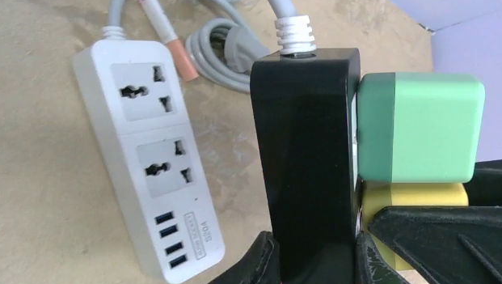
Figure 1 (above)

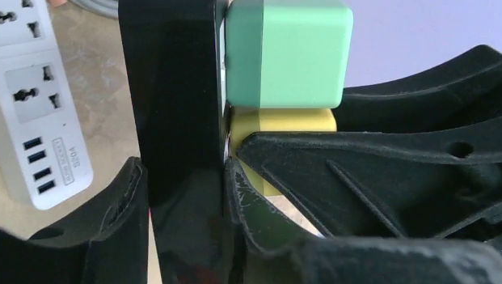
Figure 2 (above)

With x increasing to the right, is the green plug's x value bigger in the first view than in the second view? Yes.
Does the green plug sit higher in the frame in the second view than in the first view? Yes.
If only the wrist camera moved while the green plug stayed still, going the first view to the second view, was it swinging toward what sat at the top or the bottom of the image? The bottom.
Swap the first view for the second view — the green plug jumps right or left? Left.
